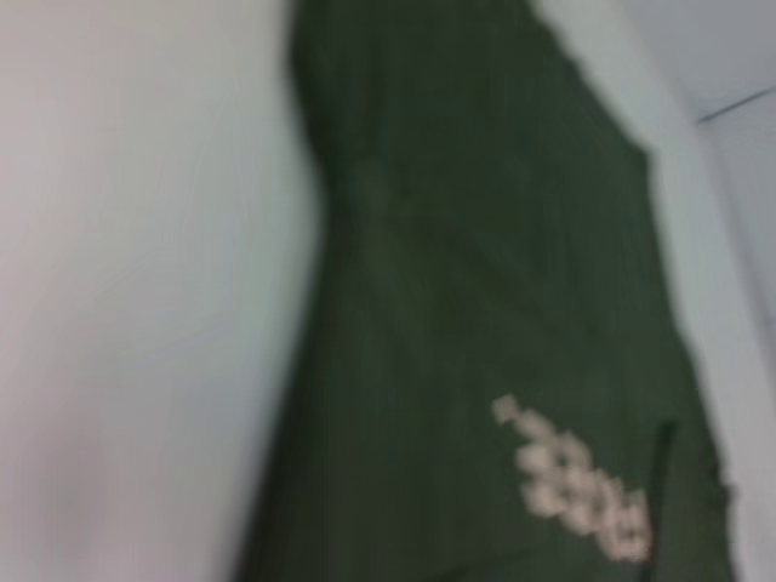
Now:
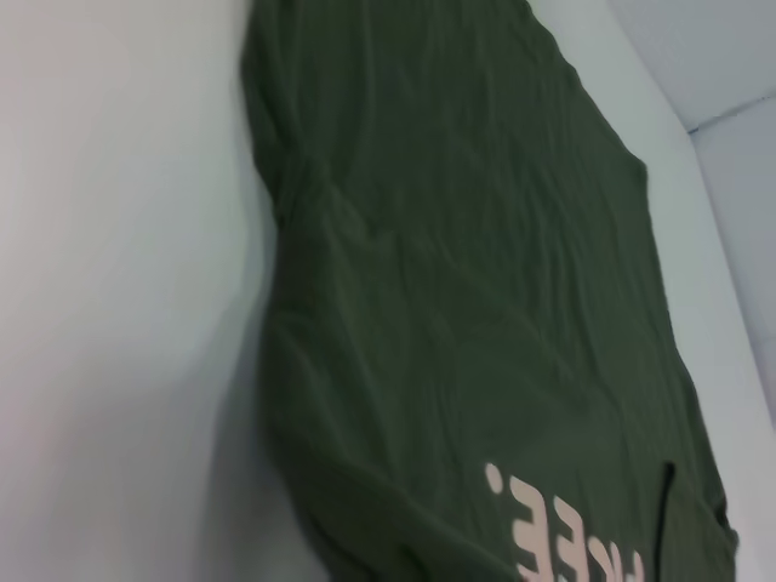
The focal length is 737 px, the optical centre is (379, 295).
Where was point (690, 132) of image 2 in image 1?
[697, 122]
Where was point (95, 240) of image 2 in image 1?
[189, 198]
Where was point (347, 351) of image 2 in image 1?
[382, 295]
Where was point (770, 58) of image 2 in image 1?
[772, 51]
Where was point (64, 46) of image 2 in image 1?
[159, 47]
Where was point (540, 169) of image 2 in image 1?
[547, 153]
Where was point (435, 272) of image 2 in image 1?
[454, 238]
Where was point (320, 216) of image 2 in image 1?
[358, 186]
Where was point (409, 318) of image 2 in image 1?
[432, 275]
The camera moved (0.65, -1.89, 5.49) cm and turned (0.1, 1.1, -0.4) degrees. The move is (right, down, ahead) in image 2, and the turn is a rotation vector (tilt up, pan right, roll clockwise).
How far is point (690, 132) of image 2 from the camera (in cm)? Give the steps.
In image 1: (697, 122)
Lens distortion: small
Corrected for the turn = (697, 122) rotated by (-0.1, -1.1, 0.4) degrees = (681, 127)
Disparity in x = 681 − 690 = -9 px, too small to triangulate
Depth ≈ 115.6 cm
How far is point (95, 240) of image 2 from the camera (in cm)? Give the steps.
In image 1: (189, 198)
Lens distortion: small
Corrected for the turn = (189, 198) rotated by (-0.1, -1.1, 0.4) degrees = (175, 197)
Disparity in x = 175 − 95 = 80 px
Pixels from centre = 175 − 379 = -204 px
Depth = (focal length × move right − pixels from centre × move ahead) / disparity = (737 × 0.65 − (-204) × 5.49) / 80 = (479.05 − (-1119.96)) / 80 = 1599.01 / 80 = 20.0 cm
